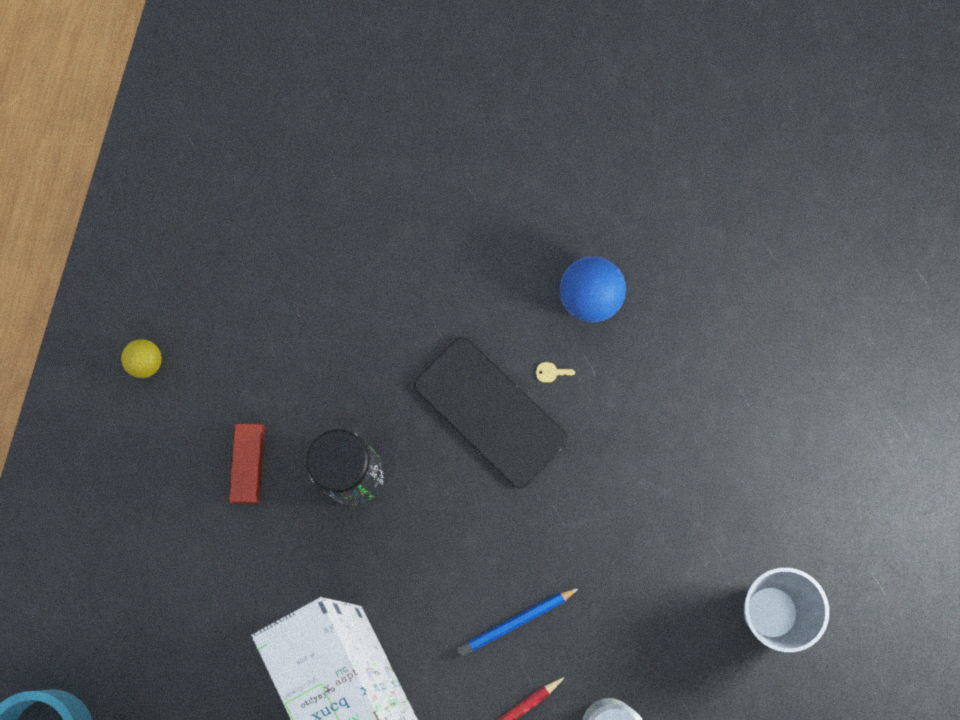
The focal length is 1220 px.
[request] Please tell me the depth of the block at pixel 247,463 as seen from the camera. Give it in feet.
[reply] Around 4.1 ft.
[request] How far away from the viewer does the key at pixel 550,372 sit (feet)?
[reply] Around 4.1 ft.
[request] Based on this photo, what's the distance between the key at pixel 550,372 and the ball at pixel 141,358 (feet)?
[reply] Around 1.4 ft.
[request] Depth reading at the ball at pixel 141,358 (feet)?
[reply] Around 4.1 ft.
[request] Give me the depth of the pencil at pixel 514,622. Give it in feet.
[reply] Around 3.9 ft.
